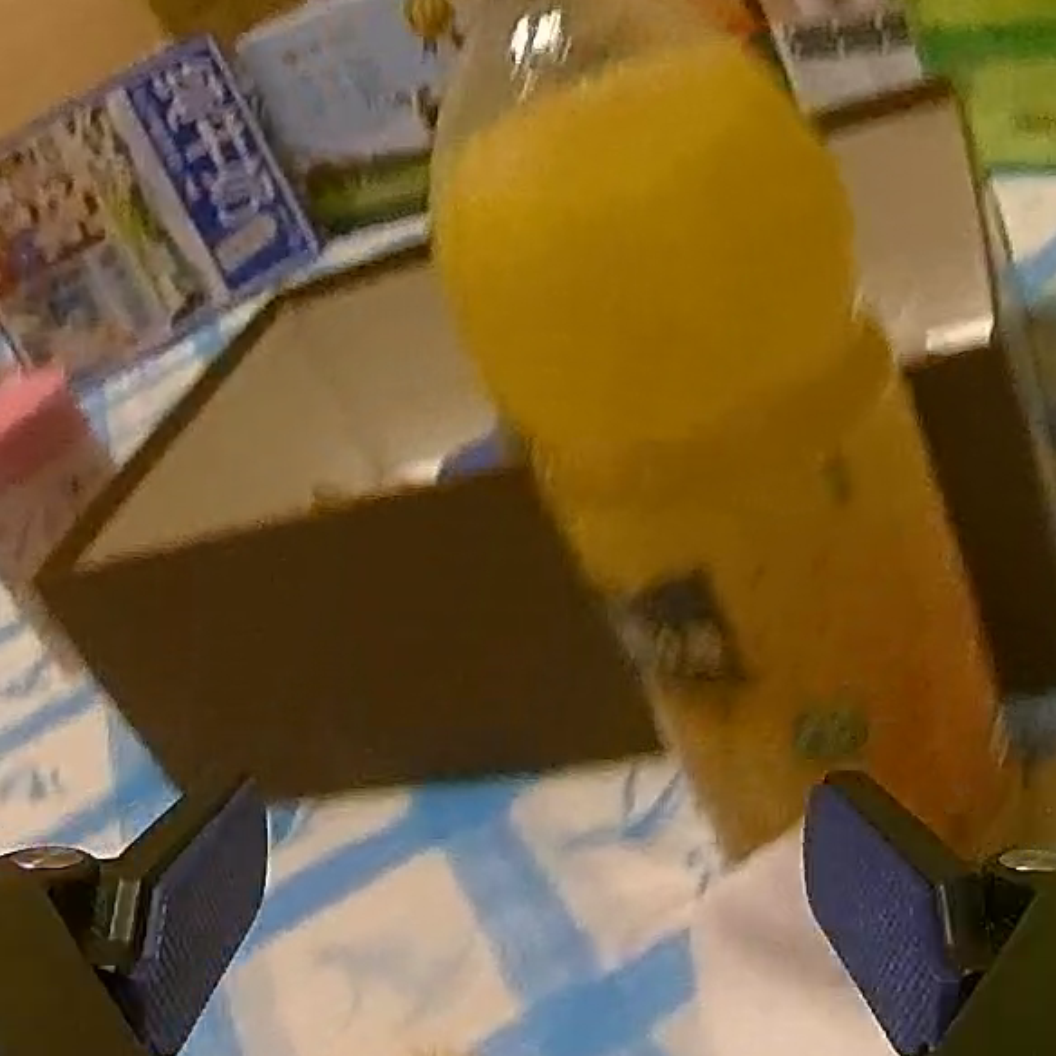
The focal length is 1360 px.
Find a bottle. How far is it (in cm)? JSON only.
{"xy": [633, 198], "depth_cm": 25.0}
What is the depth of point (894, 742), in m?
0.298
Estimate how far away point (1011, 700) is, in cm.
38.3
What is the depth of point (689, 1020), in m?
0.336
